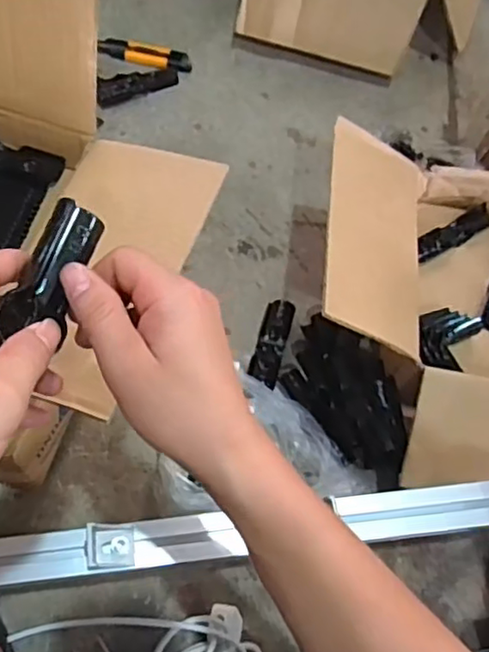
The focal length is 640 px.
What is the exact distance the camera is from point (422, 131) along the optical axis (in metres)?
1.046

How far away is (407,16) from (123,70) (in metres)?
0.445

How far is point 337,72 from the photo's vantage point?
107.8cm

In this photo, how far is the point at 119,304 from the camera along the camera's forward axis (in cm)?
30.9

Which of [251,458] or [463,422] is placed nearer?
[251,458]

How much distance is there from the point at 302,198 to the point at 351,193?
0.775ft

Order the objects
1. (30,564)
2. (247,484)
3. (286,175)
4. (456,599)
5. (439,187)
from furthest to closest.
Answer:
(286,175)
(439,187)
(456,599)
(30,564)
(247,484)

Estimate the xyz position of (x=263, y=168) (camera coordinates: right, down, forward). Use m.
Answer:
(0.024, -0.233, 0.969)

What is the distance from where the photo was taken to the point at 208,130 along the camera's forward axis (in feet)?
3.232

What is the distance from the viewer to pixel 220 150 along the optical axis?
38.40 inches

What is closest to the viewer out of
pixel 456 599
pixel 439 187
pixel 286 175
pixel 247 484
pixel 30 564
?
pixel 247 484

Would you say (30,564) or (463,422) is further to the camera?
(463,422)

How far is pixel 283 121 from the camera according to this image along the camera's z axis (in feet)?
3.333

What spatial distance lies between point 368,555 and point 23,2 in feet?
1.676

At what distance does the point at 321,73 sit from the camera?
3.519 ft

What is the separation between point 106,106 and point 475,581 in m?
0.823

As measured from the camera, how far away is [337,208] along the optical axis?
700mm

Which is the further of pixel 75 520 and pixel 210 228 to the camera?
pixel 210 228

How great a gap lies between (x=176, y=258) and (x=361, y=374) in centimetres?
34.1

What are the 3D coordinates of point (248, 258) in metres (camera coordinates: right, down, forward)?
(0.002, -0.093, 0.892)

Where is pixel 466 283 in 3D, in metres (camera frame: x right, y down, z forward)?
(0.266, -0.049, 0.812)

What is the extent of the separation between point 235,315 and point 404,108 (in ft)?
1.574

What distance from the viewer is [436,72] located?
3.648 feet
